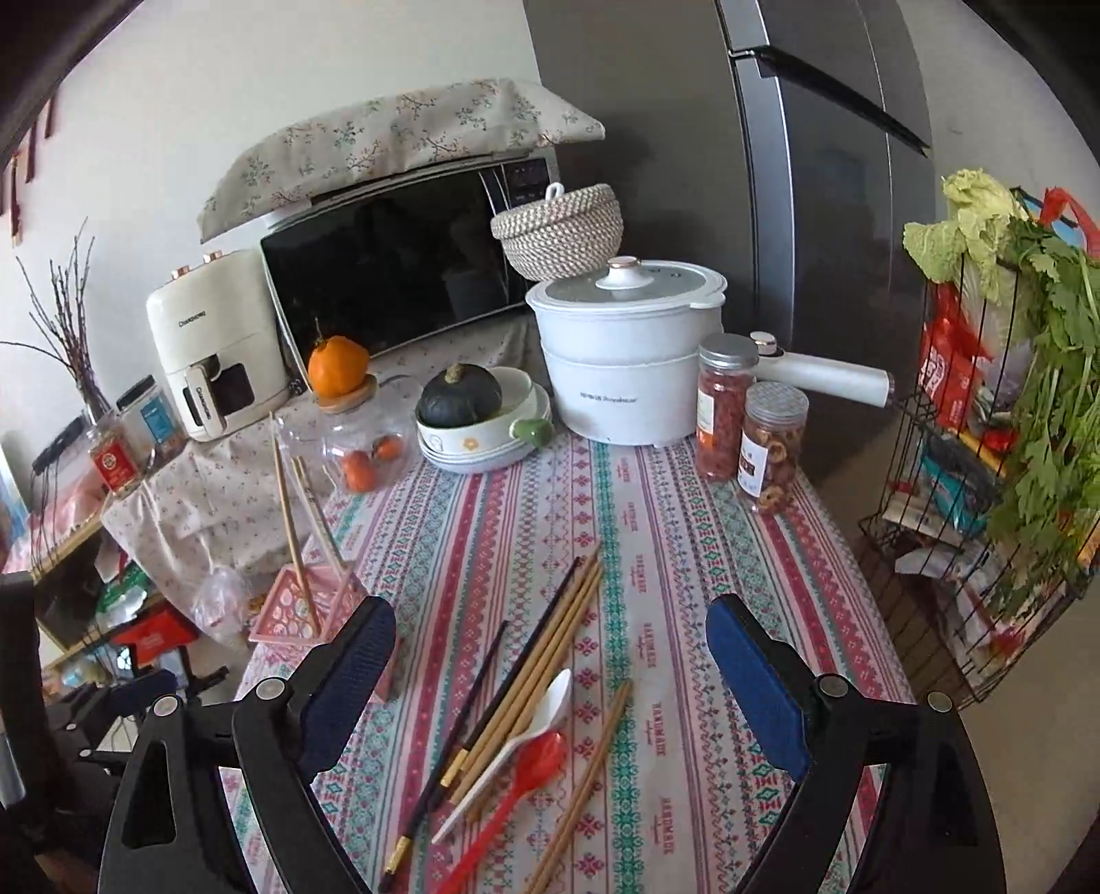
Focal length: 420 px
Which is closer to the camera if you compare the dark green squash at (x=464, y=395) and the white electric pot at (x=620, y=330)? I'd say the white electric pot.
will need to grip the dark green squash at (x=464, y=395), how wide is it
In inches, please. 3.7 in, roughly.
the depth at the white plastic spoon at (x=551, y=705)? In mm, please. About 270 mm from the camera.
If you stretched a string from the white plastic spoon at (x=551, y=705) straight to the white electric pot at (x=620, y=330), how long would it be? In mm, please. I get 330 mm.
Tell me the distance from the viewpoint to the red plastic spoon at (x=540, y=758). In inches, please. Maybe 9.2 in.
